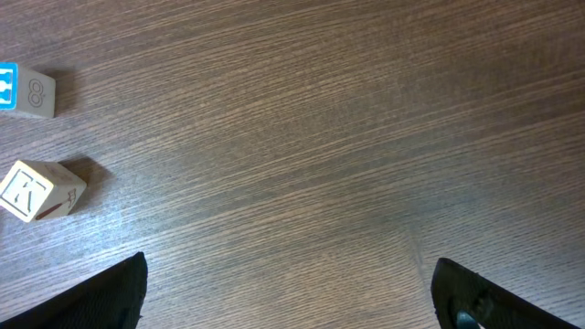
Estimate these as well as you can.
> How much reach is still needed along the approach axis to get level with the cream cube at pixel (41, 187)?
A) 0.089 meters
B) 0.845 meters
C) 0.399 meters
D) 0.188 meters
A) 0.089 meters
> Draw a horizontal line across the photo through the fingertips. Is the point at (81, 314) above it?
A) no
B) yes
A) no
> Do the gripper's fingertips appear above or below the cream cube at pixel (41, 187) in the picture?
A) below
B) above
A) below
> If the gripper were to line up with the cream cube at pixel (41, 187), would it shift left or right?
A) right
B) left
B) left
